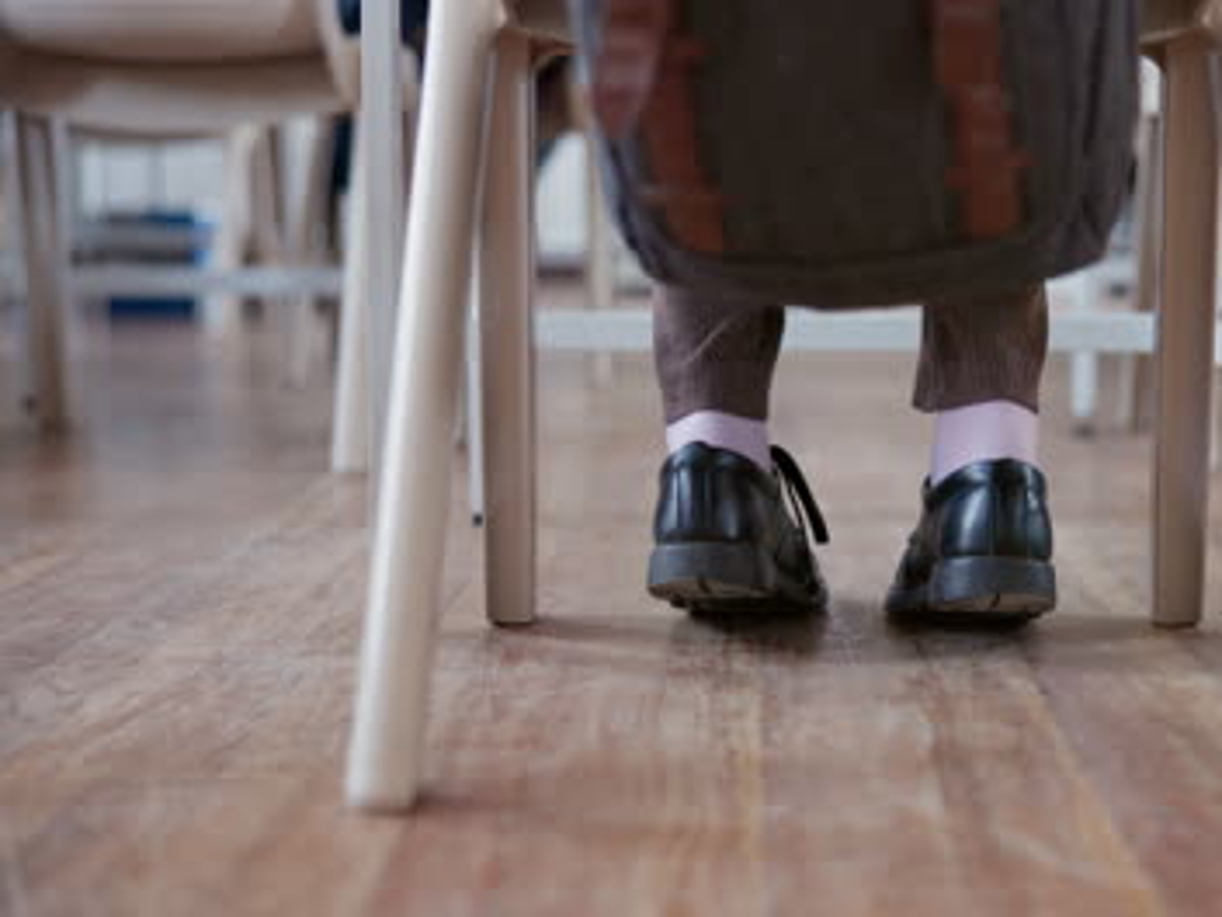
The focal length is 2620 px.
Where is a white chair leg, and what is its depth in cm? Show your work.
Location: (1182, 338)
Opposite edges: (1175, 623), (1195, 39)
Size in pixels = √((1195 - 1175)² + (623 - 39)²) = 584 px
Real size ≈ 29.4 cm
Depth = focal length × real size / size in pixels = 2620 × 29.4 / 584 = 131.9 cm
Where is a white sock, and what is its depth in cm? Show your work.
Location: (984, 435)
Opposite edges: (932, 449), (1036, 422)
Size in pixels = √((1036 - 932)² + (449 - 422)²) = 107 px
Real size ≈ 5.3 cm
Depth = focal length × real size / size in pixels = 2620 × 5.3 / 107 = 129.8 cm
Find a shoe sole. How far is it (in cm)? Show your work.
Location: (723, 581)
Opposite edges: (650, 567), (821, 595)
Size in pixels = √((821 - 650)² + (595 - 567)²) = 173 px
Real size ≈ 8.3 cm
Depth = focal length × real size / size in pixels = 2620 × 8.3 / 173 = 125.7 cm
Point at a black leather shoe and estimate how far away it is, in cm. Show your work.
Location: (734, 533)
Opposite edges: (661, 484), (827, 595)
Size in pixels = √((827 - 661)² + (595 - 484)²) = 200 px
Real size ≈ 9.7 cm
Depth = focal length × real size / size in pixels = 2620 × 9.7 / 200 = 127.1 cm
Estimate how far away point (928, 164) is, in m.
1.005
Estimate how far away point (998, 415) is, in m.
1.288
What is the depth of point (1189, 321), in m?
1.321
